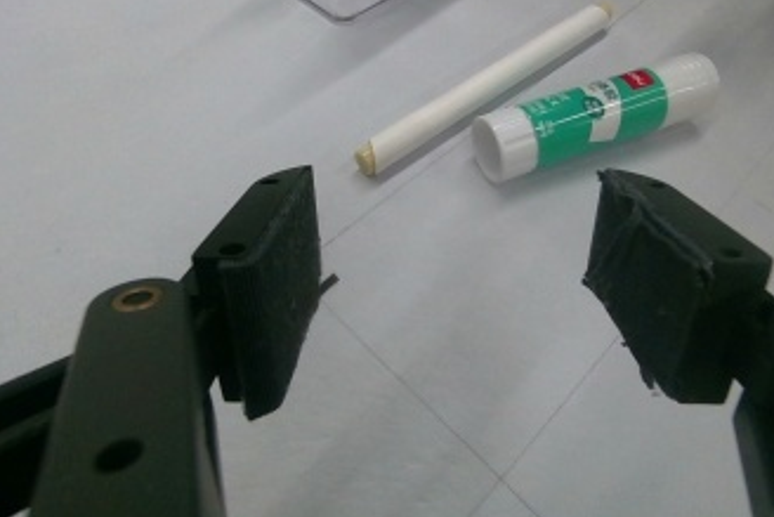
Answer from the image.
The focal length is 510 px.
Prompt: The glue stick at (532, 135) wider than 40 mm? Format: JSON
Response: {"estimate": false}

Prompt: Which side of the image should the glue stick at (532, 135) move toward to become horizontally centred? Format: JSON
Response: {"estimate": "left"}

